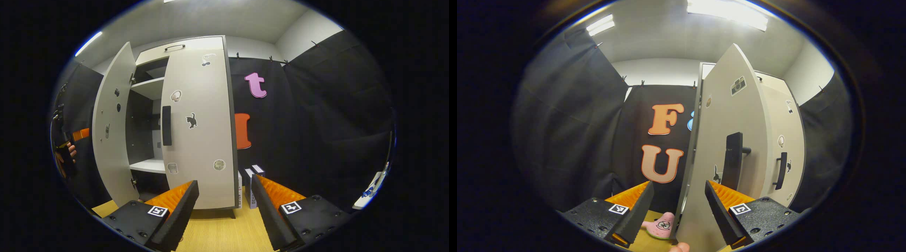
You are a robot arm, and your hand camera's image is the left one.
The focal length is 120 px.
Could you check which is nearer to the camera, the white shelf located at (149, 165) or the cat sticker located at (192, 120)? cat sticker
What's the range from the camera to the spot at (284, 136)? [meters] 0.915
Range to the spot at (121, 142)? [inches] 14.9
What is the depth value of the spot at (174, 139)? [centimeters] 37.2
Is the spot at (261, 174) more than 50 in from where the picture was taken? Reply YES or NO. NO
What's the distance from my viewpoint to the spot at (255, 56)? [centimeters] 132.8
